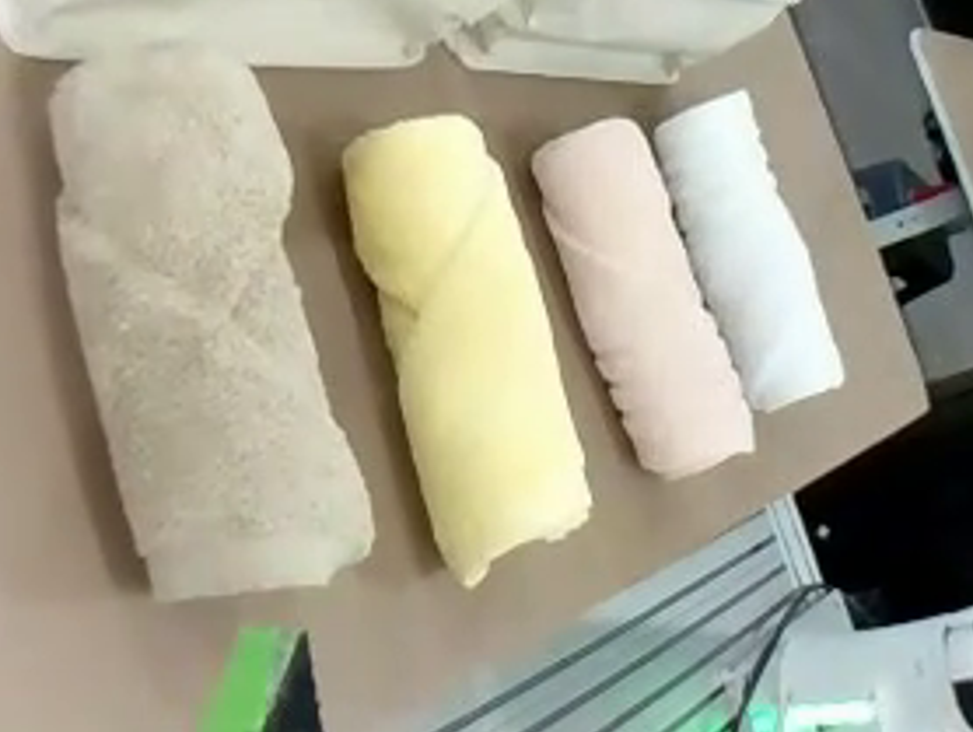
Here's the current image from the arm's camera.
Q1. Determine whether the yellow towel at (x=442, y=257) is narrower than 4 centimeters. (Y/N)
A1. N

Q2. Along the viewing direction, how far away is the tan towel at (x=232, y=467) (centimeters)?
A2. 42.1 centimeters

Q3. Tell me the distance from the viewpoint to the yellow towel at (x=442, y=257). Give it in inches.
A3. 23.0 inches

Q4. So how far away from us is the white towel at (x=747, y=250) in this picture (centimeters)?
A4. 86.7 centimeters

